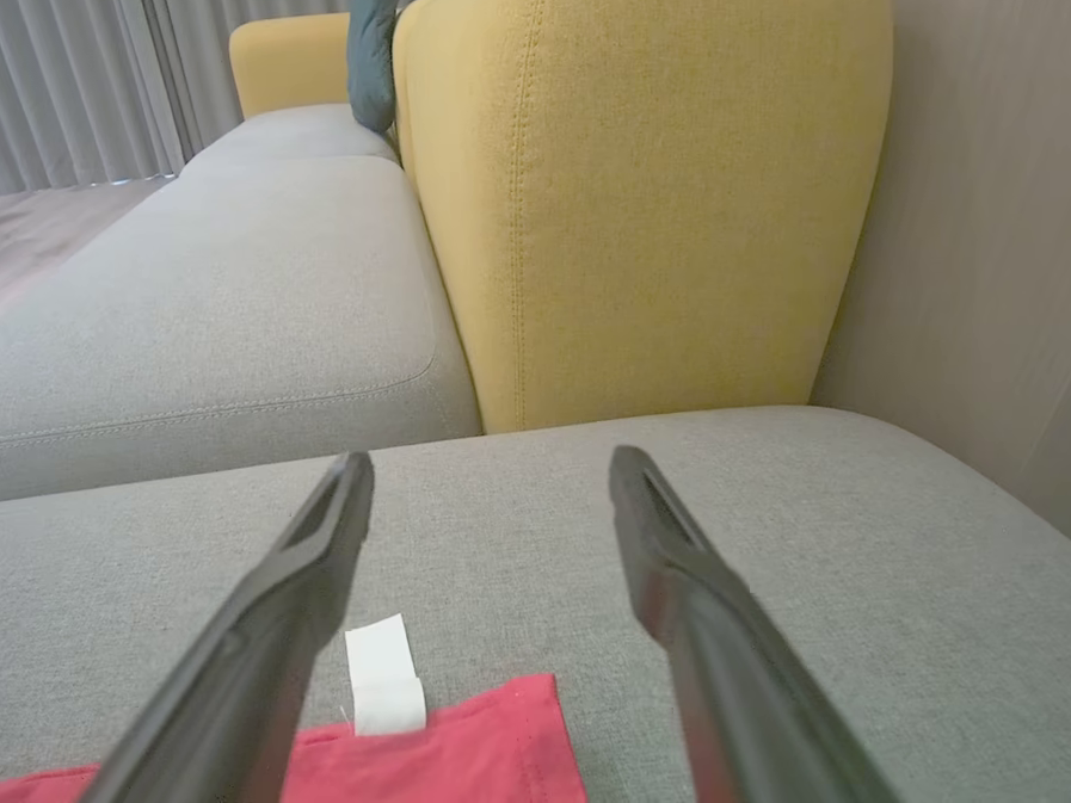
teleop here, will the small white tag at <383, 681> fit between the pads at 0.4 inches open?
nope
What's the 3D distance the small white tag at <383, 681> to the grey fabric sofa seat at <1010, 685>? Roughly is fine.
25 centimetres
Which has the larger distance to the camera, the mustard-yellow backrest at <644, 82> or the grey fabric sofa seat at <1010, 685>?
the mustard-yellow backrest
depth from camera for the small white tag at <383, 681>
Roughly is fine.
23 centimetres
